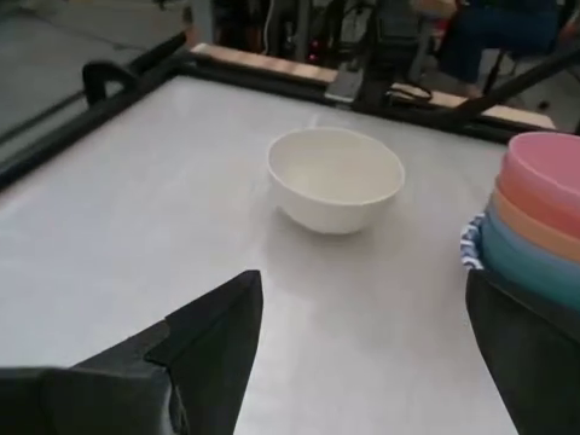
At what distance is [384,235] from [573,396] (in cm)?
40.0

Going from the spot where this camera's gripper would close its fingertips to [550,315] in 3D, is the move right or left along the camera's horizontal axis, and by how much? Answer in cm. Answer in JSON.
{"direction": "right", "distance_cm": 2.9}

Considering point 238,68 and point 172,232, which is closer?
point 172,232

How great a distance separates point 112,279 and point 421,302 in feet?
0.970

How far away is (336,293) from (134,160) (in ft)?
1.078

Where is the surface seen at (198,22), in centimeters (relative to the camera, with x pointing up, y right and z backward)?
(104.8, -48.4, -216.3)

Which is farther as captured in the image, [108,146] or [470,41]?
[470,41]

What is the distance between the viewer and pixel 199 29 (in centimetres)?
218.2

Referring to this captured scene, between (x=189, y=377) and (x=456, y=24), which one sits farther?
(x=456, y=24)

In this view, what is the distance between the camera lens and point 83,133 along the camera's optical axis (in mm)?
575

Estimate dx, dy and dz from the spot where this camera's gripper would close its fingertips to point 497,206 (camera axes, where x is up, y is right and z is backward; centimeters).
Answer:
(3.1, 17.1, -23.7)

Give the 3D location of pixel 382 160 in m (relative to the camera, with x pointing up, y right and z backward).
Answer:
(0.068, 0.110, -0.455)

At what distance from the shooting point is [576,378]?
6.1 centimetres

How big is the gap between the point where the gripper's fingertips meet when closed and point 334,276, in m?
0.296

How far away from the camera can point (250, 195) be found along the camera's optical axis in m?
0.498

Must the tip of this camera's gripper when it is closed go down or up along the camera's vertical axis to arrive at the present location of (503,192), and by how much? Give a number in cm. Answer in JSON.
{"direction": "up", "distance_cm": 4.3}

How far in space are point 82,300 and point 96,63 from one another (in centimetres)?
48.9

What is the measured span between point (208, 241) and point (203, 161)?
0.160m

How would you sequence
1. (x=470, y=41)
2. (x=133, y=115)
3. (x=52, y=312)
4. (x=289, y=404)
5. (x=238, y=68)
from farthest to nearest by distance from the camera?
(x=470, y=41) > (x=238, y=68) > (x=133, y=115) > (x=52, y=312) > (x=289, y=404)

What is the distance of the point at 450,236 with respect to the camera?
18.20 inches

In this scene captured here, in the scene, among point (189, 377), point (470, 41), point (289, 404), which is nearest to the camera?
point (189, 377)

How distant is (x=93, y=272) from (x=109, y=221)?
0.240 feet

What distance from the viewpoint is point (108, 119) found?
617mm

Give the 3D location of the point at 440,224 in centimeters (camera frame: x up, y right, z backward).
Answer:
(-0.8, 19.0, -47.8)

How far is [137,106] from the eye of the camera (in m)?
0.657

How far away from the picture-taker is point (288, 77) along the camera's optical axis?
30.93 inches

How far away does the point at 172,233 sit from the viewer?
0.432 meters
